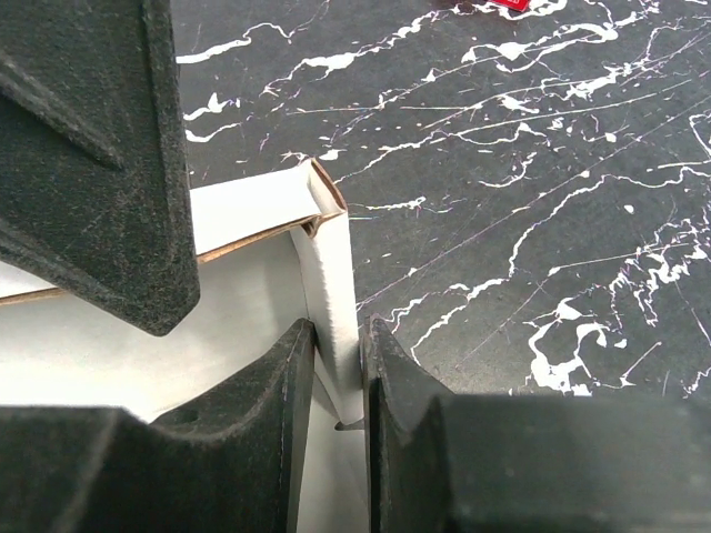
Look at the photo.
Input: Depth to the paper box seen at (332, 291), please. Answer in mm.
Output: 118 millimetres
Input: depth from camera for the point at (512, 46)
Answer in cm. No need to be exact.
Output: 29 centimetres
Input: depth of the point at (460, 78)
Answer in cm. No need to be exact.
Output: 27 centimetres
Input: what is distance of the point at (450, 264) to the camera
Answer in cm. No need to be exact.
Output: 20 centimetres
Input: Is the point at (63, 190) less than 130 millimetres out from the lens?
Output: yes
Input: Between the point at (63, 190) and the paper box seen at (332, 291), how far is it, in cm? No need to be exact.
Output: 6 centimetres
